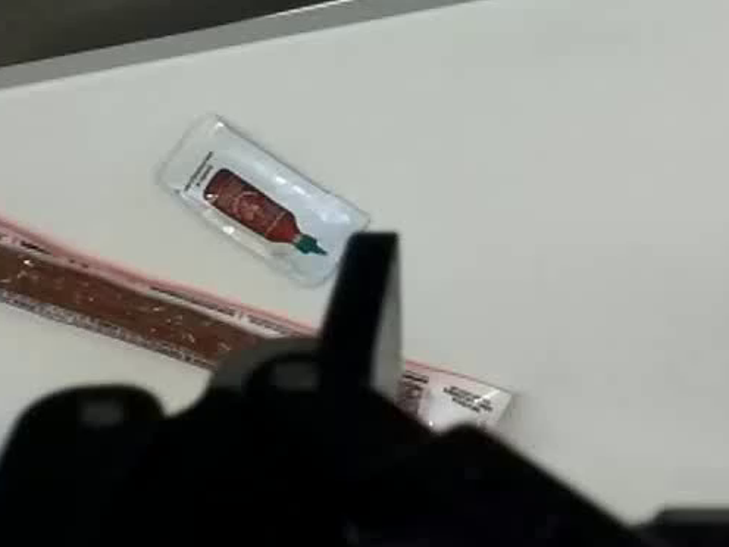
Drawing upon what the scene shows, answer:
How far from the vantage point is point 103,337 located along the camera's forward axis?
45.2 centimetres

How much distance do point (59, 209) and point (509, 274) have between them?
17.5cm

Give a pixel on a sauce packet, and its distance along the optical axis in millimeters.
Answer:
(262,202), 412 millimeters

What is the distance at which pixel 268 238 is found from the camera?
1.376ft

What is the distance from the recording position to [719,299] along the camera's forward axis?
1.371ft

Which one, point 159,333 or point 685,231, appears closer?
point 685,231

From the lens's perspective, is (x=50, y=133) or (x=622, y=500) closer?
(x=50, y=133)

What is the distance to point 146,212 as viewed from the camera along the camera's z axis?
42.5 centimetres

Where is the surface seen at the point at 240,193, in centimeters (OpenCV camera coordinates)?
(-4.6, -3.1, 41.2)

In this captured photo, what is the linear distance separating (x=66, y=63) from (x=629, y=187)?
8.52 inches

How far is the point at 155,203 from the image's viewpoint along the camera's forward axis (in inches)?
16.64

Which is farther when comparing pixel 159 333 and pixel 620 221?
pixel 159 333

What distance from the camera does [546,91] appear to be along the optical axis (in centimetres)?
38.8

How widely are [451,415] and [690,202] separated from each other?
131 mm

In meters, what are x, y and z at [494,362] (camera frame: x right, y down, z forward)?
(0.053, 0.036, 0.441)

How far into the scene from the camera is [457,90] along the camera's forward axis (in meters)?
0.39

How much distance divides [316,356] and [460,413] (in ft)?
1.08

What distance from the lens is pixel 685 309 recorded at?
421 millimetres
